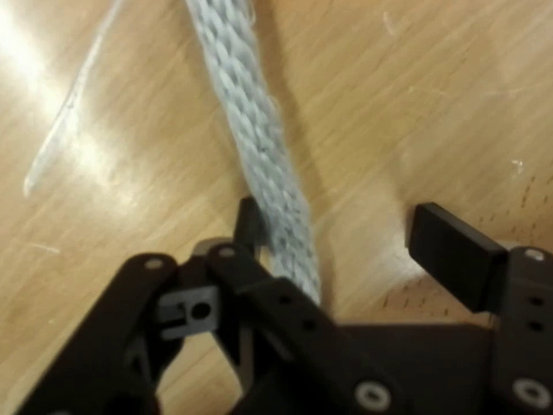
closest to cam between the spot at pixel (28, 93) and the spot at pixel (368, 306)?
The spot at pixel (28, 93) is nearer the lens.
Distance of the spot at pixel (441, 162) from the lens?
About 146 mm from the camera.
Taking the spot at pixel (181, 319) as the reference, how far behind it is the spot at pixel (74, 154) in depth?
Something like 35 mm.
Depth to the spot at pixel (450, 219), please.
Somewhere near 147 mm.
How far would I have to move to get from the spot at pixel (441, 162) to the spot at pixel (168, 37) in a straight line?
Estimated: 100 mm.
How far off is the spot at pixel (168, 37) from whoever took this picture?
That's 134 mm.
Judging from the image, how far is the spot at pixel (368, 306) from the spot at pixel (181, 319)?
About 83 mm, straight-line.
Distance, the spot at pixel (28, 93) to the spot at pixel (74, 154)?
I get 25 mm.
